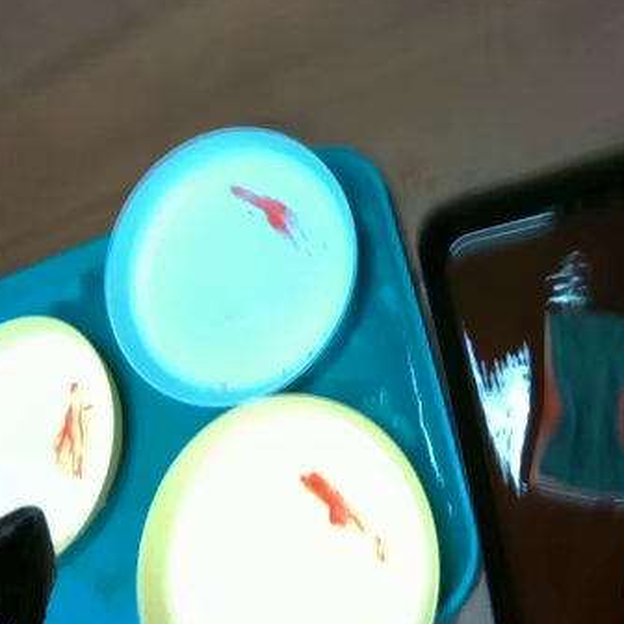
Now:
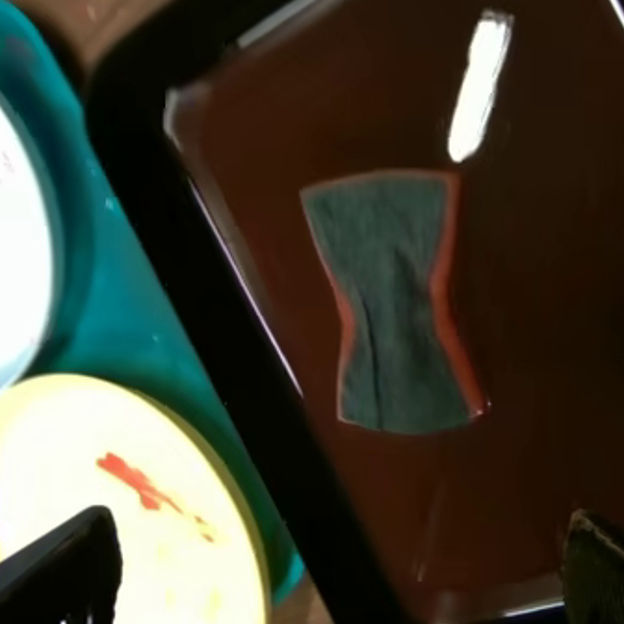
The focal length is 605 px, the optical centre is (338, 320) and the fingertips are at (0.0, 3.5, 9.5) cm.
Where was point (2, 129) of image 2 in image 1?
[332, 228]
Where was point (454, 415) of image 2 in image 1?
[623, 490]
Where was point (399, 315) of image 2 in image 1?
[605, 408]
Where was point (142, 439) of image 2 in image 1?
[351, 464]
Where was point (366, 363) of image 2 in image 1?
[569, 436]
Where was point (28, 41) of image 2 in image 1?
[372, 186]
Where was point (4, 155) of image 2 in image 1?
[324, 244]
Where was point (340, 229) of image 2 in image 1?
[571, 343]
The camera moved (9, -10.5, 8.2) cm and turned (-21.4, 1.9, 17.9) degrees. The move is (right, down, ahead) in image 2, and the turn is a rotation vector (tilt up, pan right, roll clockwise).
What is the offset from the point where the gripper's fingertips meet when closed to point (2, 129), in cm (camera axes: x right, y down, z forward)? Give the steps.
Match in image 1: (332, 228)
Lens distortion: small
Corrected for the turn = (332, 228) rotated by (21.4, -1.9, -17.9) degrees = (239, -15)
Disparity in x = 239 - 2 = 237 px
Pixels from centre = 239 - 338 = -99 px
Depth = (focal length · move right - pixels from centre · move ahead) / disparity = (605 · 9 - (-99) · 8.2) / 237 = (5445 - (-811.8)) / 237 = 6256.8 / 237 = 26.4 cm
Right of the camera ≈ -14.8 cm
Down from the camera ≈ -8.5 cm
Offset = (right, down, depth) - fingertips = (-14.8, -8.5, 26.4) - (0.0, 3.5, 9.5) = (-14.8, -12.0, 16.9) cm
Between the fingers? no
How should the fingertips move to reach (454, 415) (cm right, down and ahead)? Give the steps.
Match in image 1: (623, 490)
Lens distortion: small
Corrected for the turn = (623, 490) rotated by (21.4, -1.9, -17.9) degrees = (600, 172)
Disparity in y = 172 - 415 = -243 px
Pixels from centre = 172 - 320 = -148 px
Depth = (focal length · move down - pixels from centre · move ahead) / disparity = (605 · (-10.5) - (-148) · 8.2) / (-243) = (-6352.5 - (-1213.6)) / (-243) = -5138.9 / (-243) = 21.1 cm
Right of the camera = (x - centre x) · depth / focal length = (454 - 338) · 21.1 / 605 = 4.0 cm
Down from the camera = (y - centre y) · depth / focal length = (415 - 320) · 21.1 / 605 = 3.3 cm
Offset = (right, down, depth) - fingertips = (4.0, 3.3, 21.1) - (0.0, 3.5, 9.5) = (4.0, -0.2, 11.6) cm
Between the fingers? no
